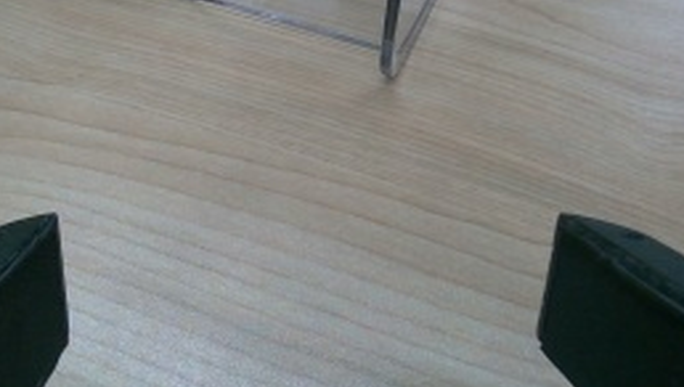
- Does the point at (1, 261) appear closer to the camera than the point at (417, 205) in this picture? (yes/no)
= yes
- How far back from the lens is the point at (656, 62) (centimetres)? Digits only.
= 20.1
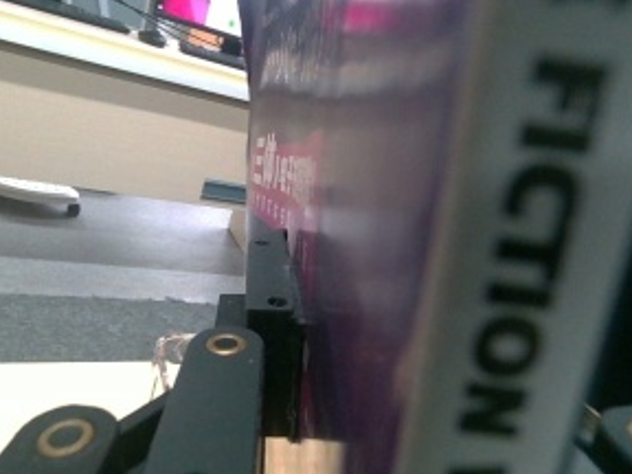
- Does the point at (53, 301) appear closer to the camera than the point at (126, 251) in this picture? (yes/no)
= yes
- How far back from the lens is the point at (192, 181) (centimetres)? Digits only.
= 138.5
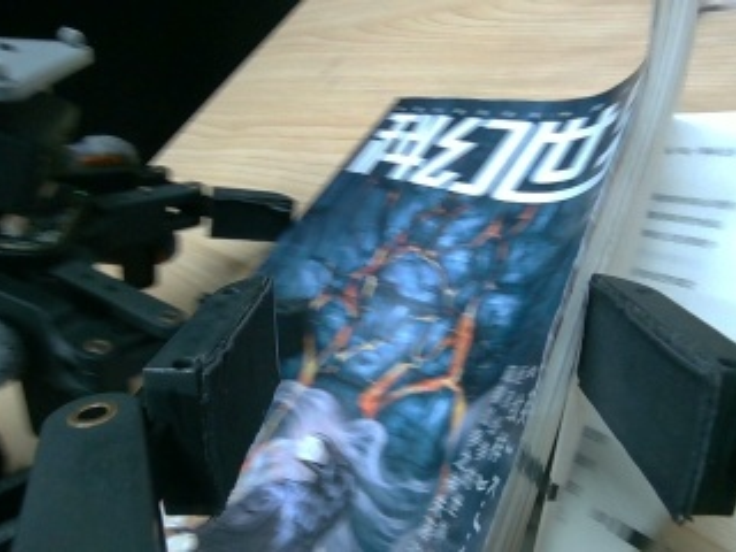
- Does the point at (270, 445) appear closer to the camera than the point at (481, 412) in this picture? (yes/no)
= no
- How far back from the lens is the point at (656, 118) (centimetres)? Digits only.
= 14.0
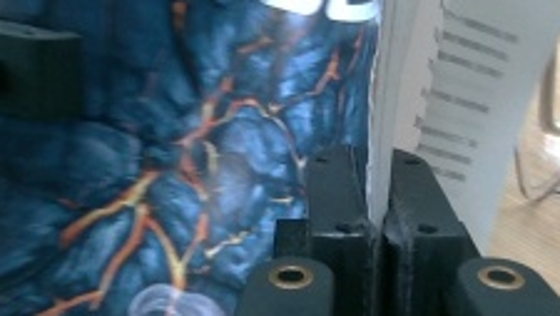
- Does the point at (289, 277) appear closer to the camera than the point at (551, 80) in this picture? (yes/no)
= yes
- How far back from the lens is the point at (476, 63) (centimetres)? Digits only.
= 14.7
